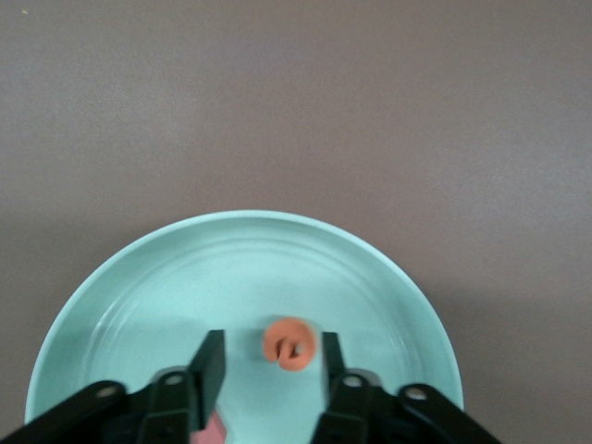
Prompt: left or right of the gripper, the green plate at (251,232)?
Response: The green plate at (251,232)? left.

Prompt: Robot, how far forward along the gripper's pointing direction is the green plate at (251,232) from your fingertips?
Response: Looks like 13 mm.

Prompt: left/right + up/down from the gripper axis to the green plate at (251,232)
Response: Shift 11 mm left and 54 mm up.

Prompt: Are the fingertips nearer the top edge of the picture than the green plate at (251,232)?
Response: No.

